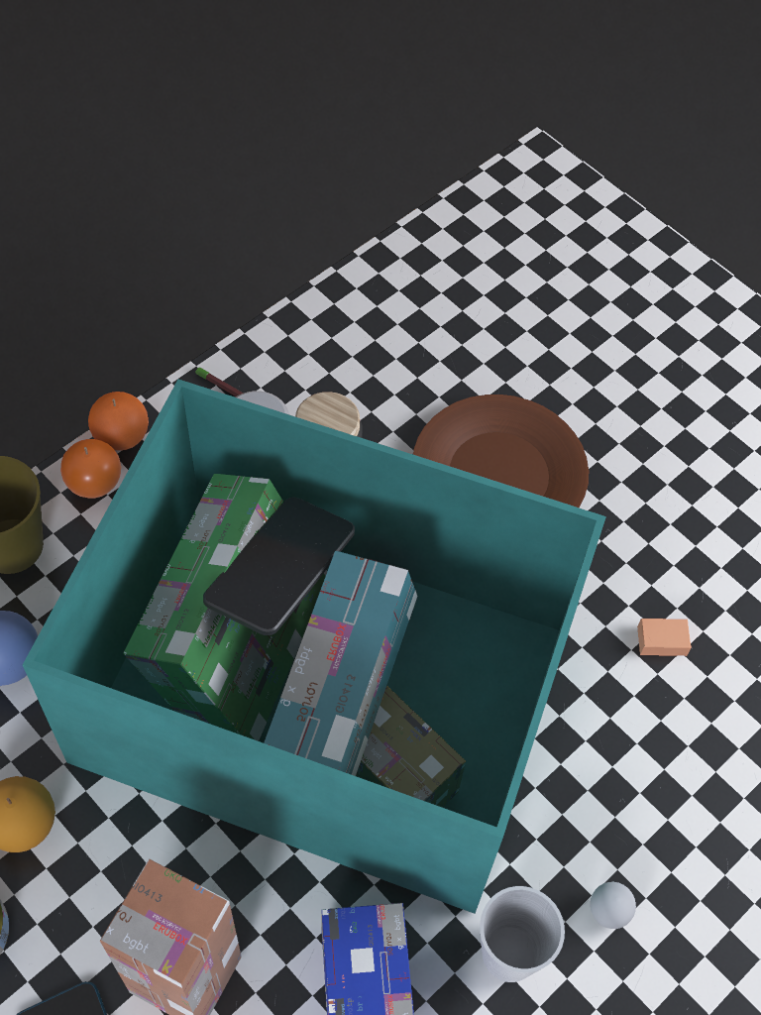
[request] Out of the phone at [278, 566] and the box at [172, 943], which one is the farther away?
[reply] The phone
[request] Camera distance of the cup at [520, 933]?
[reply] Roughly 1.21m
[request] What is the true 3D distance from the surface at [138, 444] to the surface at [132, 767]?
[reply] Roughly 0.39m
